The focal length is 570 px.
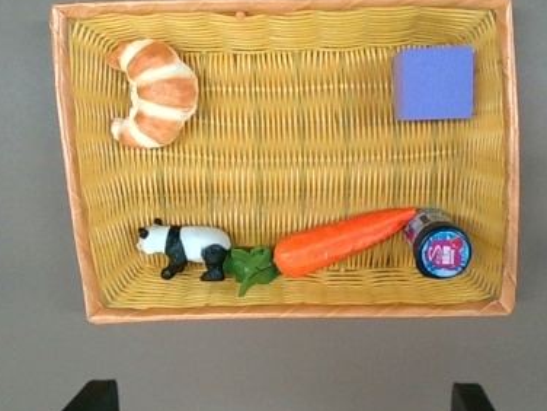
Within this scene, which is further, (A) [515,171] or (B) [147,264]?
(B) [147,264]

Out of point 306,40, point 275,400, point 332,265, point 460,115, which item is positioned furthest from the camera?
point 275,400

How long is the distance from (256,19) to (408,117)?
0.515ft

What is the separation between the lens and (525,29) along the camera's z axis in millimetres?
522

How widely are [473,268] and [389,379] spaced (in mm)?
151

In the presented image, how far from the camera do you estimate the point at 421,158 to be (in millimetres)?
543

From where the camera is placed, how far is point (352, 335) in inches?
22.86

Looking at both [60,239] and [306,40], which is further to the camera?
[60,239]

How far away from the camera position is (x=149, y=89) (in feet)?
1.673

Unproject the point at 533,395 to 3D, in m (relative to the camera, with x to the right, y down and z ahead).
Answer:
(0.275, 0.201, 0.575)

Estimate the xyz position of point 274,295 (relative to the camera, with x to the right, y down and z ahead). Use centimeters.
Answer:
(0.2, 8.4, 53.5)

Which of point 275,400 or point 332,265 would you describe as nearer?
point 332,265

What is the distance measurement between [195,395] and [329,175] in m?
0.272

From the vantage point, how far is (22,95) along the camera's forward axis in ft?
1.875

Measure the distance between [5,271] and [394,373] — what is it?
41.6 cm

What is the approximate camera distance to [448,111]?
1.553 ft

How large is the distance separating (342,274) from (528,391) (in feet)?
0.779

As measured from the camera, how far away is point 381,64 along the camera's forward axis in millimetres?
535

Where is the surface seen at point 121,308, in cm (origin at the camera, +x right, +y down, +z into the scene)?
(-14.1, 9.6, 54.0)

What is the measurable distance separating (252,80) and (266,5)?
0.087 metres

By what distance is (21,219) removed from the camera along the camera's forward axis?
590 millimetres

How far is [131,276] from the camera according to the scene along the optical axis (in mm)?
564

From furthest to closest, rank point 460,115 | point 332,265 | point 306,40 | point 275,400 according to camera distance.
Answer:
point 275,400 > point 332,265 > point 306,40 > point 460,115
